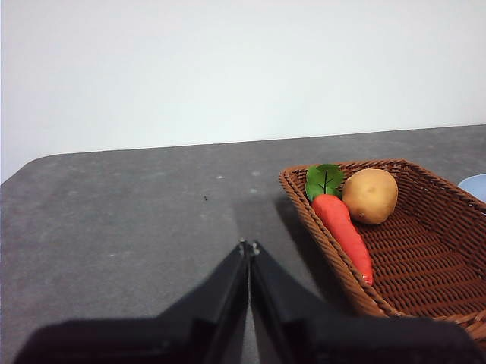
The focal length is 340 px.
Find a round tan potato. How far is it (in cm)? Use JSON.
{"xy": [371, 194], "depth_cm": 39.3}
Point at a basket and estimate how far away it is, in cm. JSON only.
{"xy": [425, 251], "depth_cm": 36.8}
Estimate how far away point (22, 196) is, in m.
0.529
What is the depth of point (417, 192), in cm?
44.0
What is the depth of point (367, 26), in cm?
72.5
